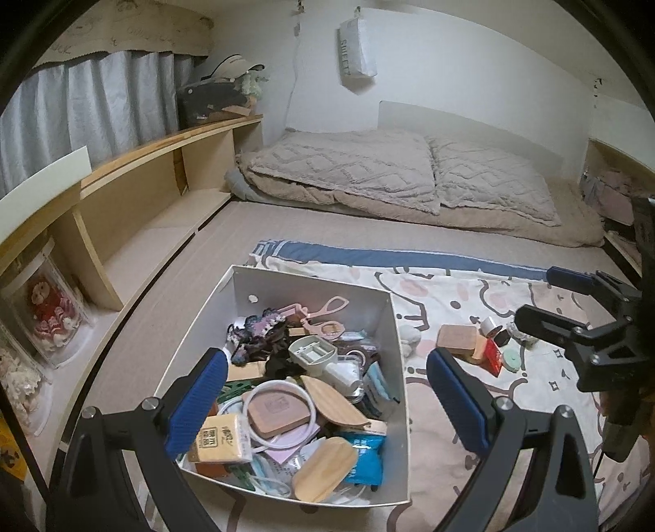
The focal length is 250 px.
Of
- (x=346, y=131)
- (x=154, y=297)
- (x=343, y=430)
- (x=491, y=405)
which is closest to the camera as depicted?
(x=491, y=405)

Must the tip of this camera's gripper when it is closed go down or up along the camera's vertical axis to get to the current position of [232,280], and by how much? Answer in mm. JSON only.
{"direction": "up", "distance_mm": 34}

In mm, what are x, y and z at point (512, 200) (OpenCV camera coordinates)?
(767, -327, 781)

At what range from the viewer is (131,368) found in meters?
0.336

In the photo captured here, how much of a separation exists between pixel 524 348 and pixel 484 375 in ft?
0.486

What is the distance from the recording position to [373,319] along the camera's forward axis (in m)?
0.415

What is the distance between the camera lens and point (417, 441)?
11.14 inches

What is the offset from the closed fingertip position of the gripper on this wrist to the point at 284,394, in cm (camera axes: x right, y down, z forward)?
(-4.8, 10.0, 14.2)

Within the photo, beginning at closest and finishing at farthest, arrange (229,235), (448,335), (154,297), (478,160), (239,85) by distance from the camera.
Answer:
(448,335) < (154,297) < (229,235) < (239,85) < (478,160)

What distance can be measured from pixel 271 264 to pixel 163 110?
855 mm

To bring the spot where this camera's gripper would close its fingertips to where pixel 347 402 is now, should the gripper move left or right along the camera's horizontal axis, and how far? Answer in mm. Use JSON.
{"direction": "right", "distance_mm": 25}

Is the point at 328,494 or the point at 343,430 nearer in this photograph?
the point at 328,494

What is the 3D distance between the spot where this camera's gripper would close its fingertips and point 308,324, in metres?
0.267

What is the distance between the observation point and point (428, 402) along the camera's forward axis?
0.335 meters

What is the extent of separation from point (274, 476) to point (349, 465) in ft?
0.292

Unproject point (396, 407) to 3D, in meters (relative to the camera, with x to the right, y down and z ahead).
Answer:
(0.081, 0.146, 0.253)

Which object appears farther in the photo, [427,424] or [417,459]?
[427,424]

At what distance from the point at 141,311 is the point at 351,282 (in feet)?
1.553

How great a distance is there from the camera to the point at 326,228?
2.504ft

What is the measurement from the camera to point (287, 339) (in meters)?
0.381

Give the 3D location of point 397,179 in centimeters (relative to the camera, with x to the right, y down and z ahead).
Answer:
(25.7, -35.8, 81.5)

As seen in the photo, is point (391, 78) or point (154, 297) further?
point (391, 78)

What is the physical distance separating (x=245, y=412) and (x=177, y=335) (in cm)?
25.6

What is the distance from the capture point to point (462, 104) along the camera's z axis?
84.8 centimetres

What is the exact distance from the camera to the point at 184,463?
19.2cm

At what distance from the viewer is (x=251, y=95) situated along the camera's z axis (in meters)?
0.802

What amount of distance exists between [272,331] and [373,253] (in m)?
0.359
